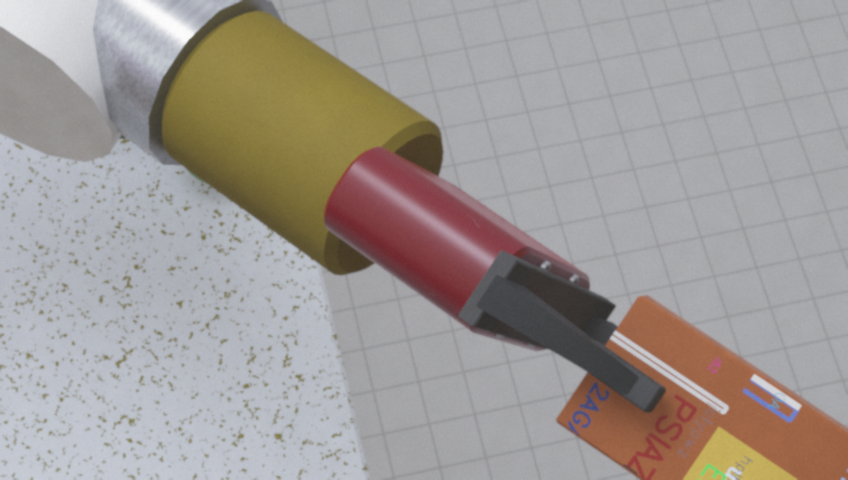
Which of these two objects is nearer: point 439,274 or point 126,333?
point 439,274

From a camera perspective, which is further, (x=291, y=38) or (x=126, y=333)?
(x=126, y=333)

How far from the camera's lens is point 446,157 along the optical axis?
1841mm

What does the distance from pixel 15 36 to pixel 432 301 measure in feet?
0.535

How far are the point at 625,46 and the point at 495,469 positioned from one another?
493 mm

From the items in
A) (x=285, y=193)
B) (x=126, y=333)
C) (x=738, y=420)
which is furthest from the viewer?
(x=126, y=333)

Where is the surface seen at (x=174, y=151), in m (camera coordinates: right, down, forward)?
(-0.082, -0.029, 0.590)

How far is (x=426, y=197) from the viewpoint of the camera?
527 millimetres

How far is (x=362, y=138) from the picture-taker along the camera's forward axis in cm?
55.6

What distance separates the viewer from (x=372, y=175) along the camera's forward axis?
1.744 ft

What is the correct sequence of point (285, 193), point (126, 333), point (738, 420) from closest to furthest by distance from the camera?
point (738, 420), point (285, 193), point (126, 333)

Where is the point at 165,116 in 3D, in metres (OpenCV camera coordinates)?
(-0.084, -0.040, 0.582)

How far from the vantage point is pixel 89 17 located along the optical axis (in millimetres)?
585

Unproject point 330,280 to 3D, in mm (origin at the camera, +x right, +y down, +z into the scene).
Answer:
(-92, 40, 1777)

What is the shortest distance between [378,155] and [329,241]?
39mm

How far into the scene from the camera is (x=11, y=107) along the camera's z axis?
62.4 cm

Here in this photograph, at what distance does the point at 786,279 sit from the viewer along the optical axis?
1.789 m

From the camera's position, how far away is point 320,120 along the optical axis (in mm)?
560

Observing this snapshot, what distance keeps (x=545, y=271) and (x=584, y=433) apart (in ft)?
0.176

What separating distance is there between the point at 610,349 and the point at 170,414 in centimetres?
36.2

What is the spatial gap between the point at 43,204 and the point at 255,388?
0.466ft

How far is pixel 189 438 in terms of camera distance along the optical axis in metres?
0.818
